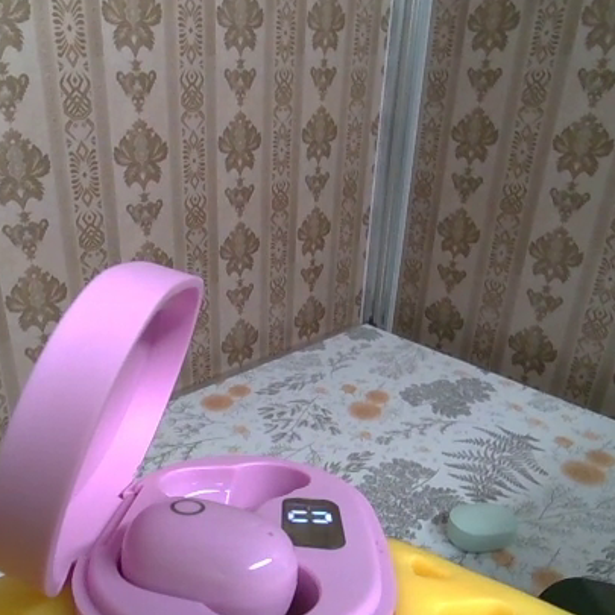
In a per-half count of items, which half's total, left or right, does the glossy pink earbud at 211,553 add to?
left

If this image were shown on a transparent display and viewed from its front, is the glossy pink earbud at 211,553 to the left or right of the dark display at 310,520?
left

